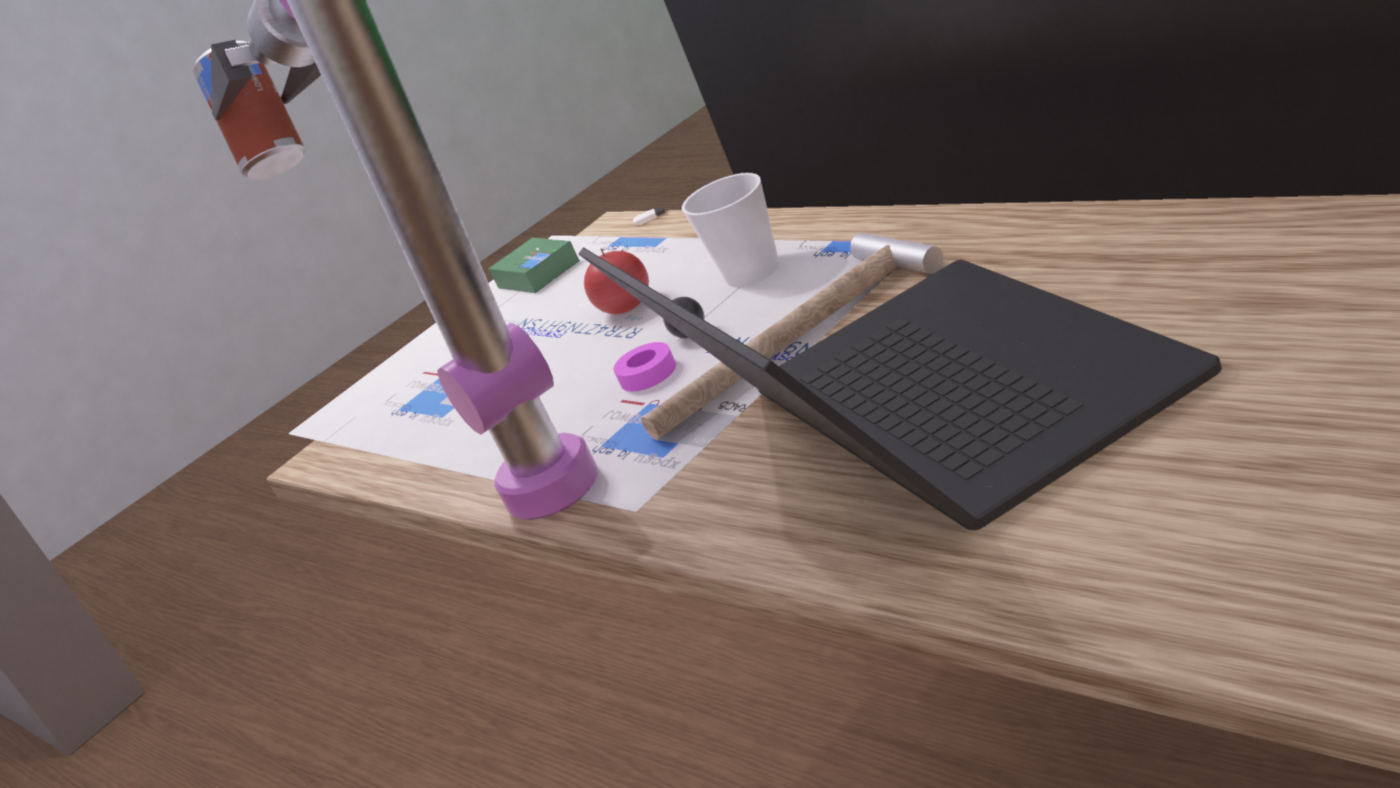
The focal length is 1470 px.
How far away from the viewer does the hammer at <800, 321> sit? 1.39 meters.
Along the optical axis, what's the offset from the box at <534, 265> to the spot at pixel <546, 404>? -0.27 meters.
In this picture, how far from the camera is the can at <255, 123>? 1.41 meters.
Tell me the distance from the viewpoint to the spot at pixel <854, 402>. 1.23 meters.
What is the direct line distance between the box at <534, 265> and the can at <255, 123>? 0.43 meters.
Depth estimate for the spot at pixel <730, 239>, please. 1.52 meters.
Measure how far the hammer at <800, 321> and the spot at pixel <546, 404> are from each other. 0.28 meters.
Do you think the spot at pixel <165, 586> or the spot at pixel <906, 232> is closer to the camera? The spot at pixel <906, 232>.
